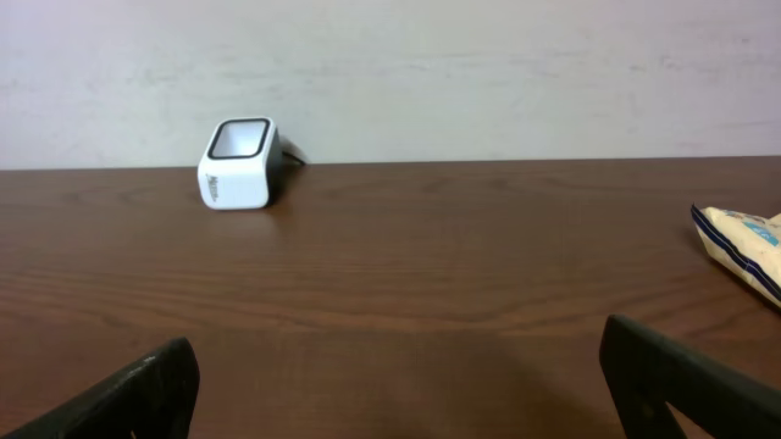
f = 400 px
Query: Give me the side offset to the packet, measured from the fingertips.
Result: Right by 29 cm.
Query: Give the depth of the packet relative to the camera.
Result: 33 cm.
